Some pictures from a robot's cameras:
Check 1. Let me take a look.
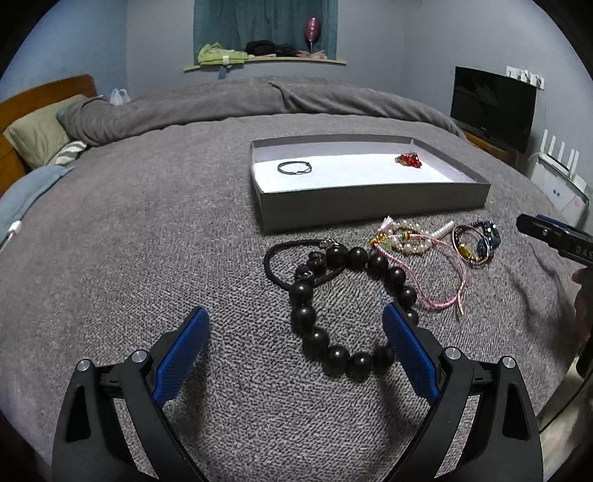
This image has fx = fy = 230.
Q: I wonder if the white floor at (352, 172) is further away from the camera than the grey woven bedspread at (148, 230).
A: yes
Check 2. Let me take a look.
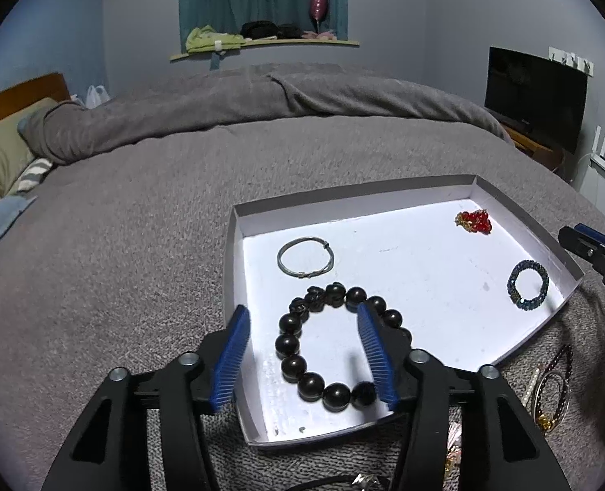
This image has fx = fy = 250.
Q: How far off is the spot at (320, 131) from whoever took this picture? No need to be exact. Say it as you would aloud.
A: fifty centimetres
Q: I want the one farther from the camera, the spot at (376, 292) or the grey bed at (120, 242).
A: the grey bed at (120, 242)
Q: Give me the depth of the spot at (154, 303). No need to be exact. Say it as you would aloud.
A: eighteen centimetres
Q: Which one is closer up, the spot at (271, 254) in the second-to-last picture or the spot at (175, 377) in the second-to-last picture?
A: the spot at (175, 377) in the second-to-last picture
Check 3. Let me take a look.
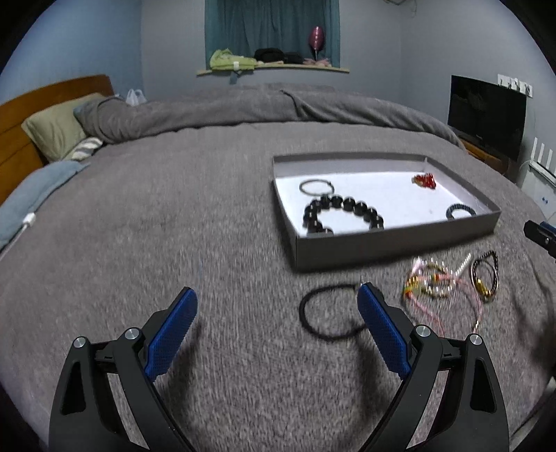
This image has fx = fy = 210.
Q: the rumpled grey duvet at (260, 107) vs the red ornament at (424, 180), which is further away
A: the rumpled grey duvet
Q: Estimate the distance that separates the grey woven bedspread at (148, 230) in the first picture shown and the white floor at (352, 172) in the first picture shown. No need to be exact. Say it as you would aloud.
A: twenty-six centimetres
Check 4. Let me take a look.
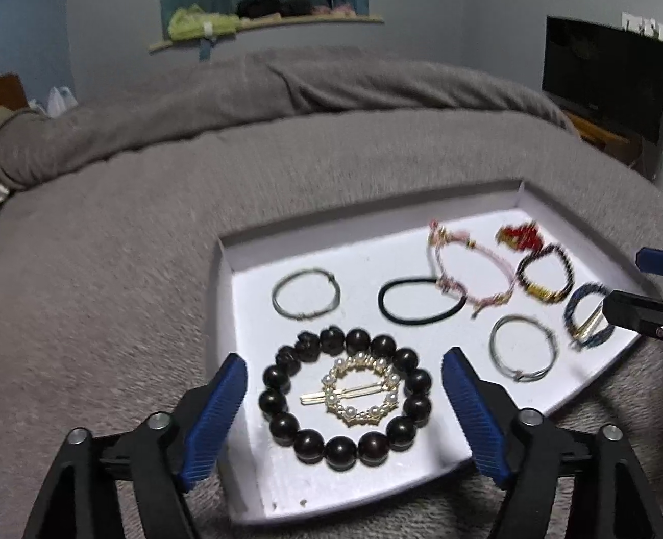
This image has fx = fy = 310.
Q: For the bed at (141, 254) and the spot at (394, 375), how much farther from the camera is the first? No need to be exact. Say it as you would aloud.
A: twelve centimetres
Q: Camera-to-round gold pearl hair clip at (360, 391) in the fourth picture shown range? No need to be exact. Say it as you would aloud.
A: sixteen centimetres
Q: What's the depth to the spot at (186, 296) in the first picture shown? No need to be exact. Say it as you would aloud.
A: thirteen centimetres
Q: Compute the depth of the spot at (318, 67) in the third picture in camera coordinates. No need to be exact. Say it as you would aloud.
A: one hundred seventy-seven centimetres
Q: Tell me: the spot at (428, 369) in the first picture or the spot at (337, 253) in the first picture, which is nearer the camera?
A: the spot at (428, 369) in the first picture
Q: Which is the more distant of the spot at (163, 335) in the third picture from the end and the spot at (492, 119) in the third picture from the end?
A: the spot at (492, 119) in the third picture from the end
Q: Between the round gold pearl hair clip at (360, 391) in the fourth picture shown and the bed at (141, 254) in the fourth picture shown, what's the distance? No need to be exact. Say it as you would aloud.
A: twenty-five centimetres
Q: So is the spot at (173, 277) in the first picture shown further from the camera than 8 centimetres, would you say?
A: yes
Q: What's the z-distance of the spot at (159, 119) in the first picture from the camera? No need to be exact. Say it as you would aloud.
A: sixty-six centimetres
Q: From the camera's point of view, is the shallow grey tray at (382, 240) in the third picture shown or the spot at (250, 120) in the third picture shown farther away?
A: the spot at (250, 120) in the third picture shown
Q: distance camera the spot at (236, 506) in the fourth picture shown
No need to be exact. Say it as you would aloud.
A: nine centimetres
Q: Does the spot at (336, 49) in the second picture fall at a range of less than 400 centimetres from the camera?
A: yes
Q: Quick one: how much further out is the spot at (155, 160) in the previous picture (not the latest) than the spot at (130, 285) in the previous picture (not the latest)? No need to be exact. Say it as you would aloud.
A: thirty centimetres
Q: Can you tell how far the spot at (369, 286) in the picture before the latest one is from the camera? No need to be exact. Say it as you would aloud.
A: ten centimetres
